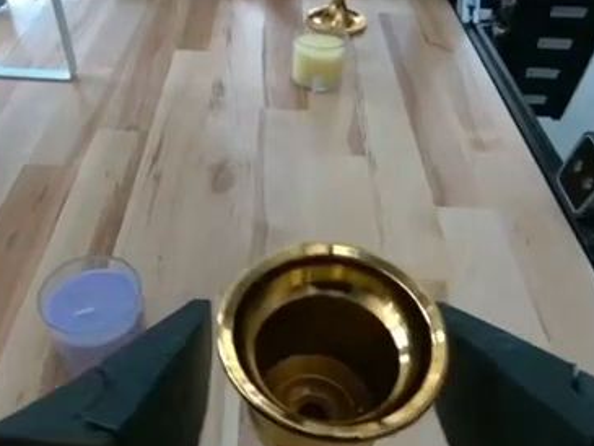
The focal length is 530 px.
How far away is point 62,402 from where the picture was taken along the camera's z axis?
0.203ft

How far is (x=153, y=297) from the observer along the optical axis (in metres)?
0.33

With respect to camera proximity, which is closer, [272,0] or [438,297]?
[438,297]

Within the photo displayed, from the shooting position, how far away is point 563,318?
346 millimetres

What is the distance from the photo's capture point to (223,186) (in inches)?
16.18

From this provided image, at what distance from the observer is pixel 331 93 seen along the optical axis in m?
0.53

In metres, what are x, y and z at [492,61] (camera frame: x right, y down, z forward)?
(0.207, -0.172, 0.579)

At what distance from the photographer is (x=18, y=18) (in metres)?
0.59

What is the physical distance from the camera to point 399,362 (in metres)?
0.08

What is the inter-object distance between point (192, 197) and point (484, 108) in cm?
30.2

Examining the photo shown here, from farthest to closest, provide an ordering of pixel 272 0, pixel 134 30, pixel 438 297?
pixel 272 0
pixel 134 30
pixel 438 297

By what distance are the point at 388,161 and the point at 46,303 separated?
0.29 meters

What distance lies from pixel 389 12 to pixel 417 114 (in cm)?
23.5

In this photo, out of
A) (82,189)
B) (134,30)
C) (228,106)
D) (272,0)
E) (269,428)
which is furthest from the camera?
(272,0)

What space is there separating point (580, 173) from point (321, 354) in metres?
0.35

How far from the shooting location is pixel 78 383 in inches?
2.63

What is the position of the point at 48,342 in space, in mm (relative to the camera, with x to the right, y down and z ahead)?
(-146, 70, 298)

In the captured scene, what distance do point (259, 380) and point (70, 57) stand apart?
50.4 centimetres

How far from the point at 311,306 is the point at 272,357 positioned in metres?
0.01

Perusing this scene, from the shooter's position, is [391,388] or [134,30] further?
[134,30]

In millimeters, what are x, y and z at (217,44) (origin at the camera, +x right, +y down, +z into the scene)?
(-89, -197, 585)

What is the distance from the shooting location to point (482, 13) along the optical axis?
736 millimetres

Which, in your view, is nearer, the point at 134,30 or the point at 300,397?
the point at 300,397
